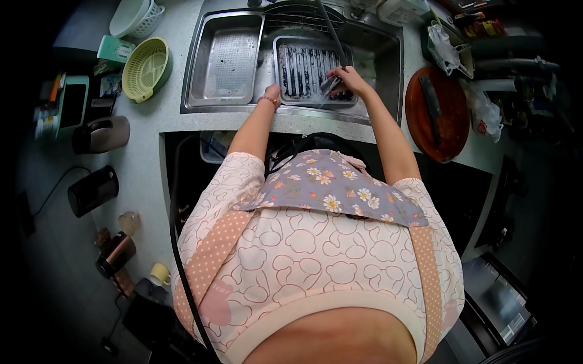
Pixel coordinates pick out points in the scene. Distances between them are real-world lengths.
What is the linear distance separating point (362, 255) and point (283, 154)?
1.099 feet

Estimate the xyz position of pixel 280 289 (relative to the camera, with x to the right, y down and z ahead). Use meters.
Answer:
(-0.019, 0.093, 0.151)

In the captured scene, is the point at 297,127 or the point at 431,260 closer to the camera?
the point at 431,260

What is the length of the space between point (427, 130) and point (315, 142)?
1.453ft

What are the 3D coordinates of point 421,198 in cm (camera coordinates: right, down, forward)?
(21.4, 1.9, 28.0)

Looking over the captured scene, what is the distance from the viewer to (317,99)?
0.675 meters

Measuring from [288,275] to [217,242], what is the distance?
74mm

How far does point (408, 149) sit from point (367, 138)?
25.7 centimetres

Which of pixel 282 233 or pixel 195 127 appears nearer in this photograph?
pixel 282 233

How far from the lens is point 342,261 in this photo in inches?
6.97

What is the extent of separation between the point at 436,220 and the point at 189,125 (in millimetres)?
702

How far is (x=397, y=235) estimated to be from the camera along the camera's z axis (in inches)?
7.65

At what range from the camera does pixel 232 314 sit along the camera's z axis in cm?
12.8

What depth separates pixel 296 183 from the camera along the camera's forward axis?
0.215 m

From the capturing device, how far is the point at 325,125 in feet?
1.883

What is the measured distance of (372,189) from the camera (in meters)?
0.227

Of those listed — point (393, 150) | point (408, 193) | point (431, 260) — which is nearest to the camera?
point (431, 260)

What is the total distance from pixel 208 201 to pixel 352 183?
187mm

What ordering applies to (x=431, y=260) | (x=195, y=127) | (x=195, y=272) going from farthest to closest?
(x=195, y=127), (x=431, y=260), (x=195, y=272)

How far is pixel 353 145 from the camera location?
1.753ft

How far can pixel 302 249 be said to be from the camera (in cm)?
17.8

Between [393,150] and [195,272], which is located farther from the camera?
[393,150]

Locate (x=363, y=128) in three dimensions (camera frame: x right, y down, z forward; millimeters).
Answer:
(207, -196, 575)
